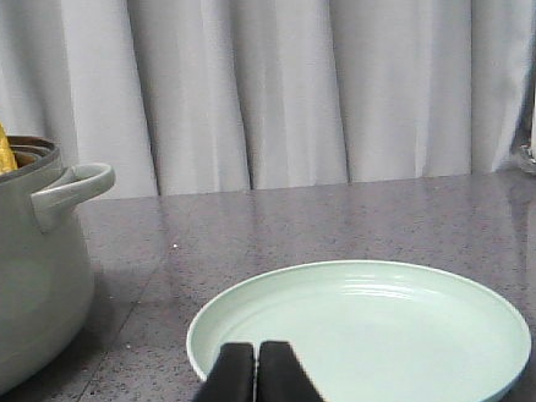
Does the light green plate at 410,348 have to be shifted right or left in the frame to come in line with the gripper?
left

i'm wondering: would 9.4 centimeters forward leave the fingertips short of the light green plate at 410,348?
yes

